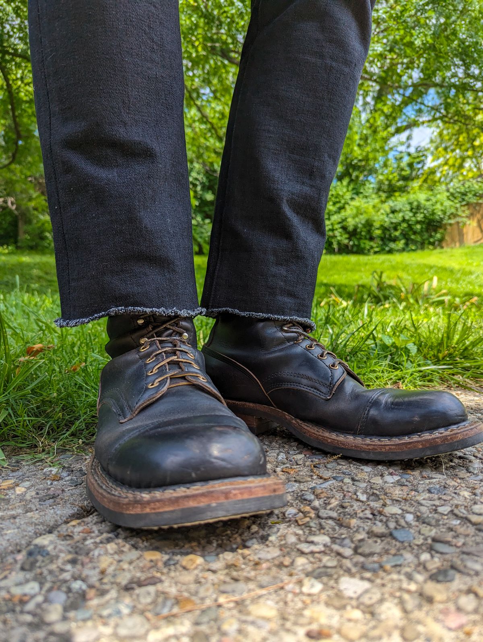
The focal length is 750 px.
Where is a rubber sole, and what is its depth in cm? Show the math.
Pixel: (182, 500)
Edge pixels: (90, 500), (285, 498)
Apparent span = sqrt((285 - 90)^2 + (500 - 498)^2) = 195 px
True span ≈ 12.0 cm
Depth = focal length * true span / apparent span = 750 * 12.0 / 195 = 46.2 cm
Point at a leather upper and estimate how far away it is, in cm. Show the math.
Pixel: (314, 382)
Edge pixels: (205, 346), (462, 421)
Apparent span = sqrt((462 - 205)^2 + (421 - 346)^2) = 268 px
True span ≈ 22.7 cm
Depth = focal length * true span / apparent span = 750 * 22.7 / 268 = 63.5 cm
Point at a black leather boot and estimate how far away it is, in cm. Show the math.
Pixel: (170, 434)
Edge pixels: (116, 317), (208, 519)
Apparent span = sqrt((208 - 116)^2 + (519 - 317)^2) = 222 px
True span ≈ 14.7 cm
Depth = focal length * true span / apparent span = 750 * 14.7 / 222 = 49.7 cm
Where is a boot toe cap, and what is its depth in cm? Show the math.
Pixel: (186, 456)
Edge pixels: (108, 463), (262, 450)
Apparent span = sqrt((262 - 108)^2 + (463 - 450)^2) = 155 px
True span ≈ 9.9 cm
Depth = focal length * true span / apparent span = 750 * 9.9 / 155 = 47.9 cm
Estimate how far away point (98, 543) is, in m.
0.474
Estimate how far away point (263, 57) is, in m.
0.625
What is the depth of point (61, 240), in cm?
55.6
